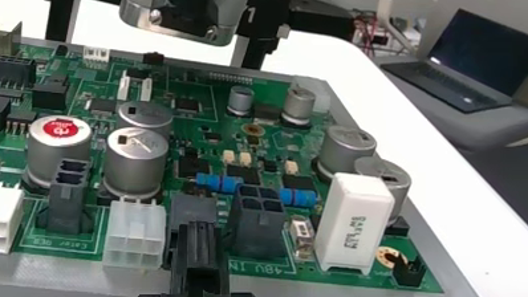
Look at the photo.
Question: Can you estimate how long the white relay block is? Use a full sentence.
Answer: Lengthwise, the white relay block comes in at around 2.5 cm.

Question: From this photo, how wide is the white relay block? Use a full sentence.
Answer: The breadth of the white relay block is about 1.6 cm.

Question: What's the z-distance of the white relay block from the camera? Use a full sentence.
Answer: The white relay block appears at a camera distance of 12.7 cm.

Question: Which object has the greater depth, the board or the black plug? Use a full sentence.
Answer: Of the board and the black plug, the camera is farther from the board.

